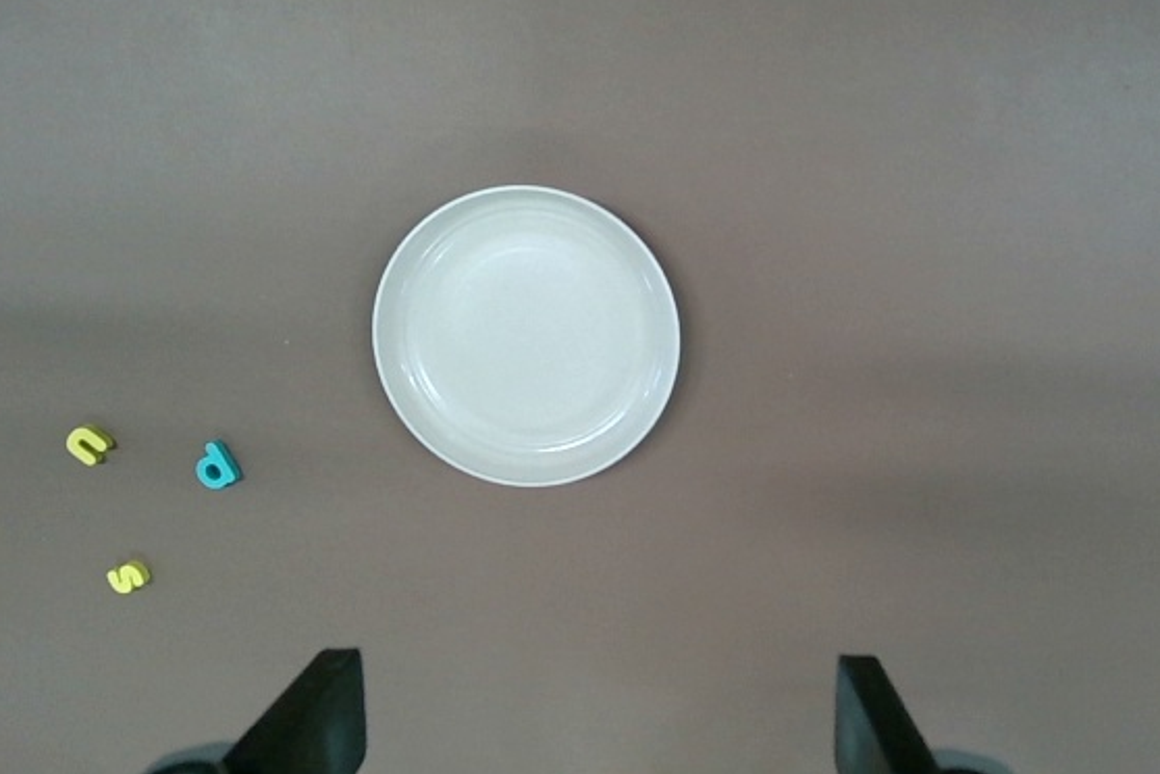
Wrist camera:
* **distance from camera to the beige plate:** 543 millimeters
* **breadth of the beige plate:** 201 millimeters
